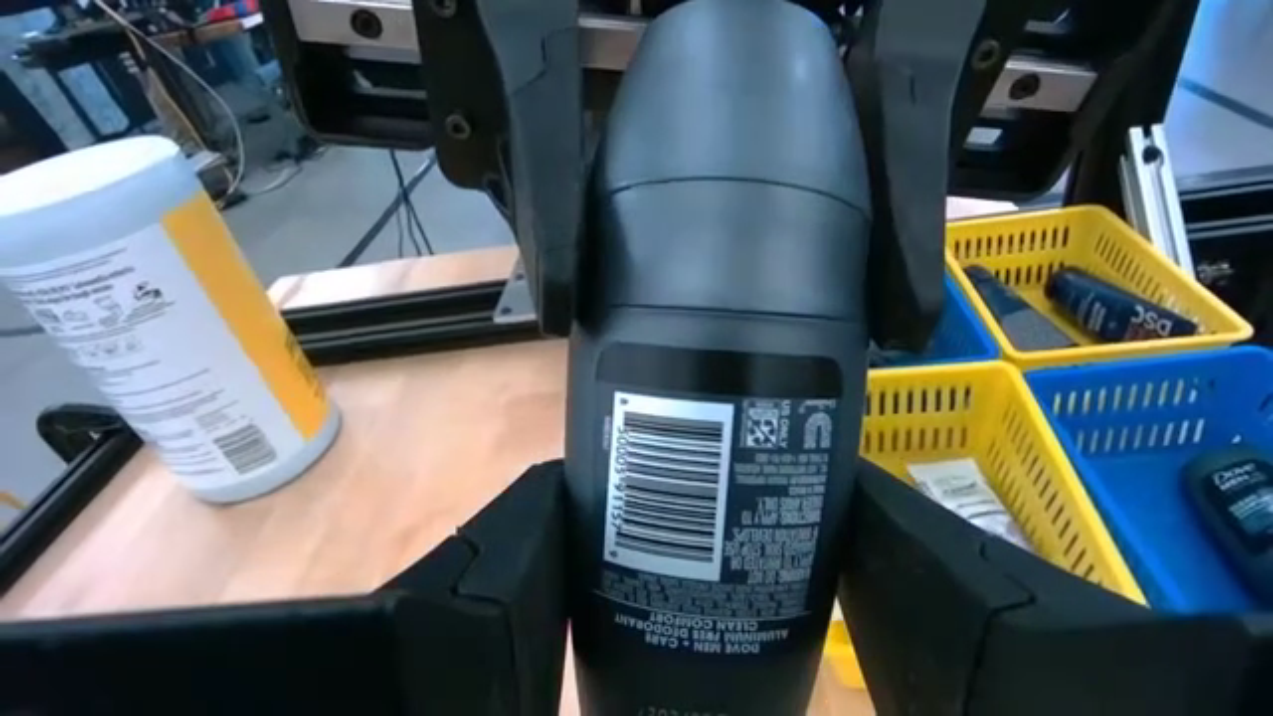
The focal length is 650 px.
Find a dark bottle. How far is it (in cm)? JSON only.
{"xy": [719, 339], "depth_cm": 7.8}
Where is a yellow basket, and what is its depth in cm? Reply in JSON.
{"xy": [1023, 245], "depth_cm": 43.8}
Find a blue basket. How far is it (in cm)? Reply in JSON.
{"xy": [1146, 410], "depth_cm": 31.8}
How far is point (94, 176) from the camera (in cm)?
32.3
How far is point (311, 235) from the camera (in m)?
3.029
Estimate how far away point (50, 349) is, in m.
2.558
